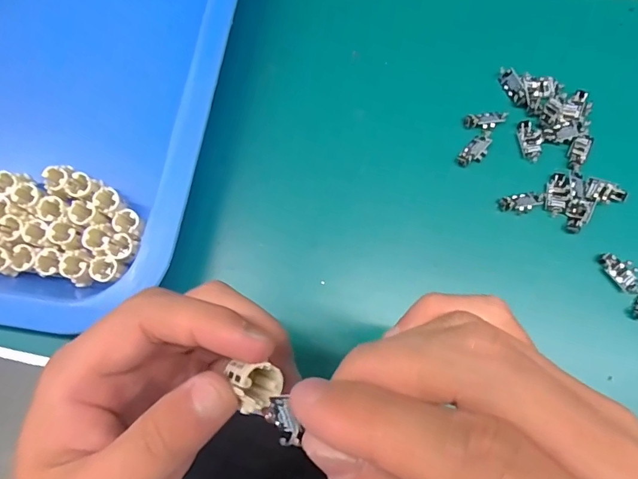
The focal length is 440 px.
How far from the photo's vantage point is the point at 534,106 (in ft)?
0.904

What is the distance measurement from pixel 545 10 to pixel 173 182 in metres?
0.273

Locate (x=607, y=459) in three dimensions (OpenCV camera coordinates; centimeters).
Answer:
(6.3, 4.8, 9.6)

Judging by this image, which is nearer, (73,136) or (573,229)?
(573,229)

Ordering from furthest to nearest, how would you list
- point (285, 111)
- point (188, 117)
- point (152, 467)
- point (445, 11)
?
point (445, 11), point (285, 111), point (188, 117), point (152, 467)

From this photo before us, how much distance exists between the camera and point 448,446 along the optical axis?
0.088 m

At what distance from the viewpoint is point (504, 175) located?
0.271m

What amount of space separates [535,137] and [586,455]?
0.722 feet

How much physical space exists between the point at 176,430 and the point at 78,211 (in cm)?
15.5

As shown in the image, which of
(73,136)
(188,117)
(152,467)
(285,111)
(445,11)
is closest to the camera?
(152,467)

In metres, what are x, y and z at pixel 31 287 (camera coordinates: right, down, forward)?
(-0.157, 0.026, 0.240)

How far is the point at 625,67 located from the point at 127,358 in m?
0.345

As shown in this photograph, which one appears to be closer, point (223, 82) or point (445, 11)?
point (223, 82)

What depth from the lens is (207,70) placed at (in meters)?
0.243

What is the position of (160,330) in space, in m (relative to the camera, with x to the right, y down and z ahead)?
(-0.051, 0.029, 0.142)

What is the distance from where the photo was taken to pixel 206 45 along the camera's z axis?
245 mm

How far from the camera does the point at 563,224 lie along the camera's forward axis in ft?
0.855

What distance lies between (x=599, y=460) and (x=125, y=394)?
0.146 m

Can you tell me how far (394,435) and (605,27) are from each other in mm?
329

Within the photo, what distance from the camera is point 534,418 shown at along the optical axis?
0.097 metres

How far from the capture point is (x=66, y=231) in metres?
0.238

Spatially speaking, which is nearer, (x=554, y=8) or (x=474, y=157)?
(x=474, y=157)

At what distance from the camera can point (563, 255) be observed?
0.263 meters
